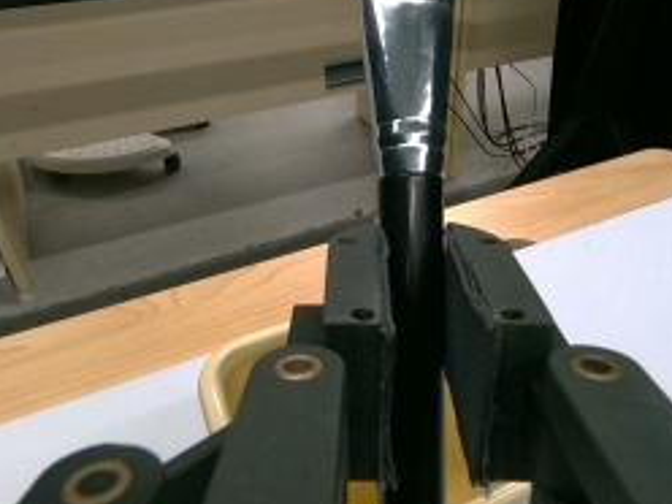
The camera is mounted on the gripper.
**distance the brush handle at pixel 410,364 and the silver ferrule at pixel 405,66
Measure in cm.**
4.7 cm.

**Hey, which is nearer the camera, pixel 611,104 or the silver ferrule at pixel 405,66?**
The silver ferrule at pixel 405,66.

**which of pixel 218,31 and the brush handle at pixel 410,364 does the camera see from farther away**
Pixel 218,31.

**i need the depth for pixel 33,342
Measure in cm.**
37.3 cm.

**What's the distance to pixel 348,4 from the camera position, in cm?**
136.5 cm.

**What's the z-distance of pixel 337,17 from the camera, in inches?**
54.2 in.

